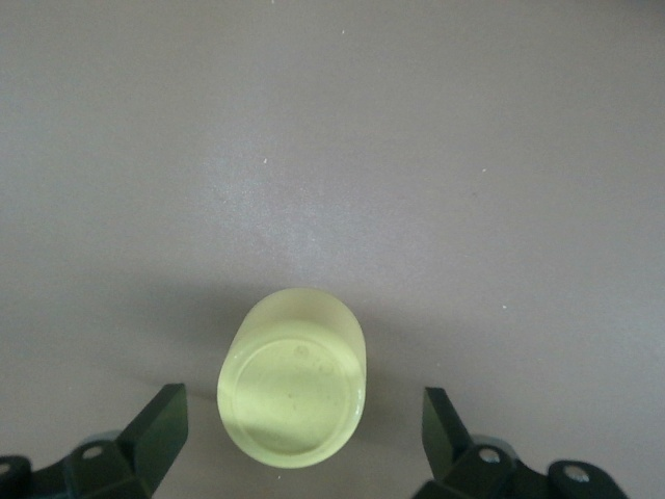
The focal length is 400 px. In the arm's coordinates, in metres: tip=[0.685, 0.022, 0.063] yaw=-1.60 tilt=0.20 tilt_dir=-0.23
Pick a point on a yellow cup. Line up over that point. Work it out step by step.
Yellow cup: pixel (292, 390)
Going straight down, the gripper lands at: (308, 397)
Offset right in the picture ≈ -0.005 m
Offset up in the picture ≈ 0.007 m
Picture right, in the arm's axes = (cos(yaw), sin(yaw)) = (cos(-1.60), sin(-1.60)) = (-0.029, -1.000)
Picture up, in the arm's axes = (-sin(yaw), cos(yaw)) = (1.000, -0.029)
Move = offset right · picture right + offset up · picture up = -0.005 · (-0.029, -1.000) + 0.007 · (1.000, -0.029) = (0.007, 0.005) m
Goal = tip + move = (0.685, 0.022) + (0.007, 0.005) = (0.692, 0.027) m
Length of the move = √(0.007² + 0.005²) = 0.009 m
Already lined up (within 0.02 m)? 0.009 < 0.02, so yes
